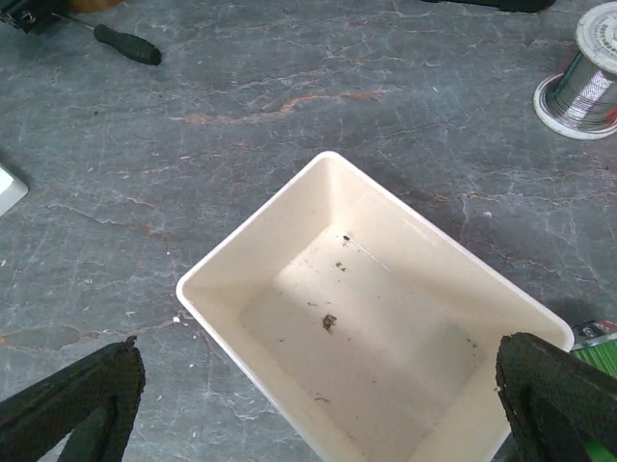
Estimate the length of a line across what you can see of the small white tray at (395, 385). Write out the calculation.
Actual size: about 14.0 cm
Edges: (232, 234), (505, 435)
Size in the image = sqrt((505 - 232)^2 + (435 - 234)^2) = 339 px
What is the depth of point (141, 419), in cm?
21.9
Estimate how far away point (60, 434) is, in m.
0.07
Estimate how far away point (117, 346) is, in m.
0.09
